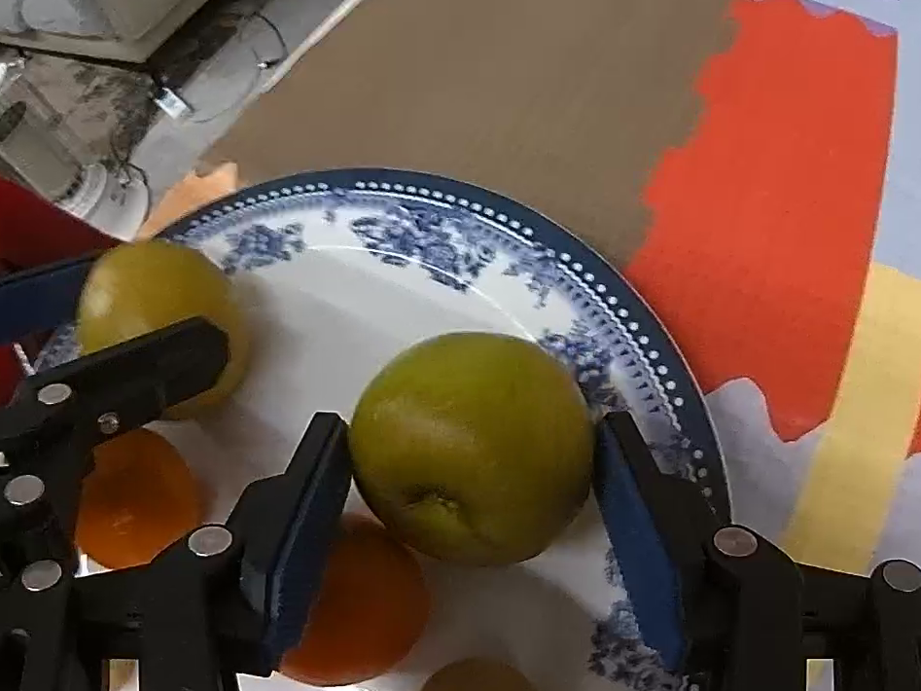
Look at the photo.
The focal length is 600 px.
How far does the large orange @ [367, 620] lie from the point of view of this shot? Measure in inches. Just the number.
3.9

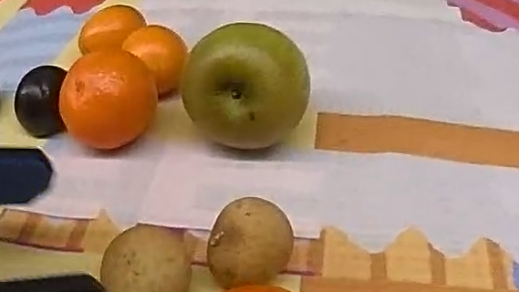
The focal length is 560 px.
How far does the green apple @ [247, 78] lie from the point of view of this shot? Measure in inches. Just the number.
7.6

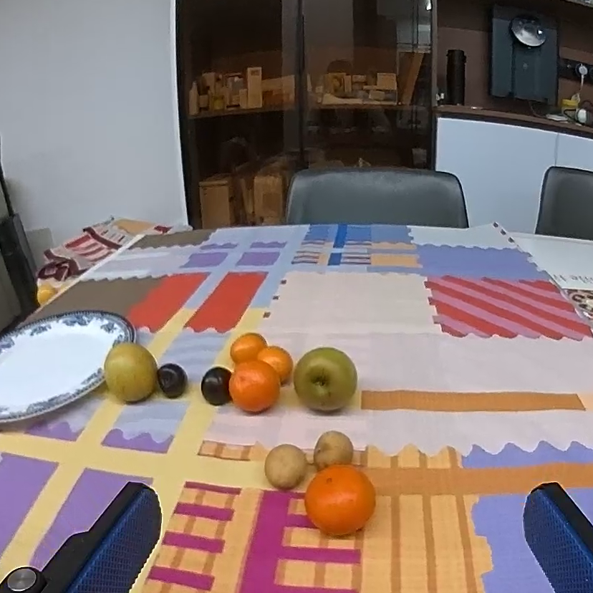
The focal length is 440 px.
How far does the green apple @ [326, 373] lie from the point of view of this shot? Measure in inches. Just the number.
12.6

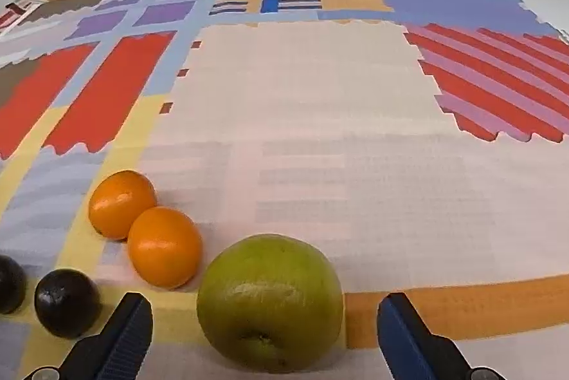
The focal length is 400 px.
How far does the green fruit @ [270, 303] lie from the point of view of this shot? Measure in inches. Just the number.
4.4

